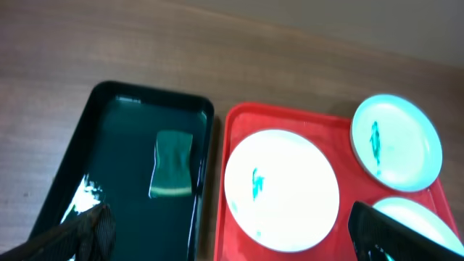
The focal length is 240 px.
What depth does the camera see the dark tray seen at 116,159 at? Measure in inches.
~13.6 inches

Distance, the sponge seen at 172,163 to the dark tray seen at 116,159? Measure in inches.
~3.5 inches

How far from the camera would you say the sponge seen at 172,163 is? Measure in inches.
~13.2 inches

